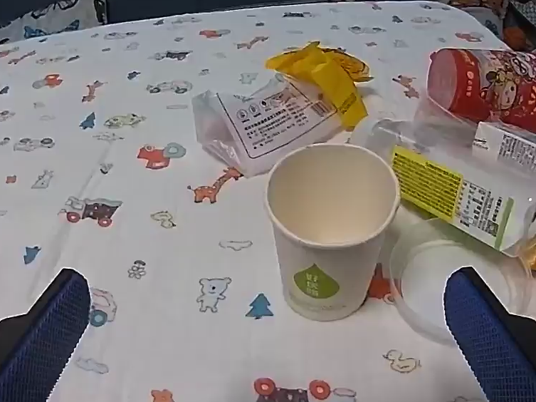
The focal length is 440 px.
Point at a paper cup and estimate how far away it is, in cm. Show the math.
Pixel: (333, 197)
Edge pixels: (332, 144), (332, 319)
Apparent size = 319 - 144 = 175 px
Actual size ≈ 9.9 cm
Distance = focal length · actual size / apparent size = 440 · 9.9 / 175 = 24.9 cm
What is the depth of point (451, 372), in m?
0.203
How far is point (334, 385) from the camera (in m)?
0.207
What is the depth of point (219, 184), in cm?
34.6
